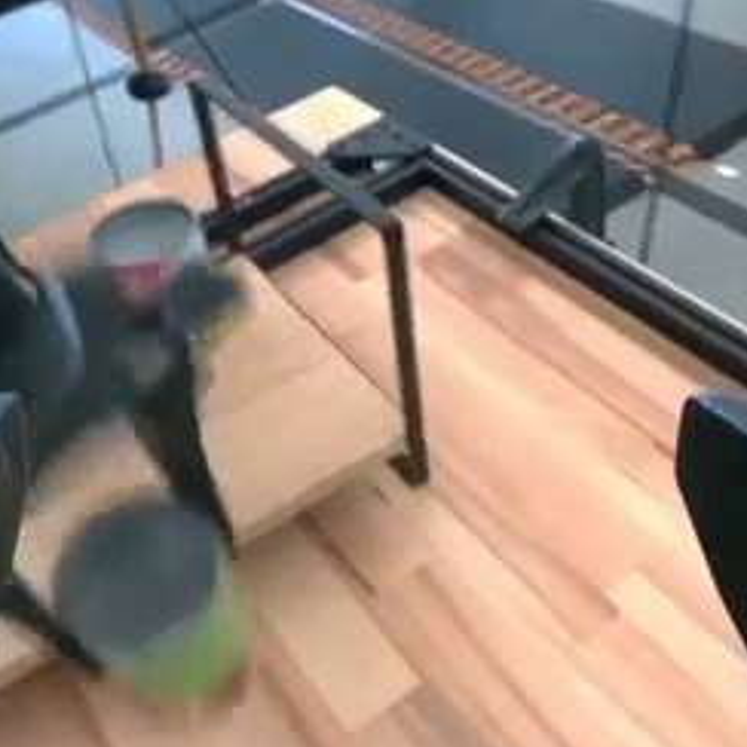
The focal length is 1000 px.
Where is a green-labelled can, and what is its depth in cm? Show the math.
Pixel: (148, 601)
Opposite edges: (77, 633), (233, 578)
Apparent size = √((233 − 77)² + (633 − 578)²) = 165 px
Actual size ≈ 5.7 cm
Distance from the camera = focal length × actual size ÷ apparent size = 1000 × 5.7 ÷ 165 = 34.5 cm
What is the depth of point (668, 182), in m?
2.025
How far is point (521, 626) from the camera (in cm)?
47.3
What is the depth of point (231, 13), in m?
3.058
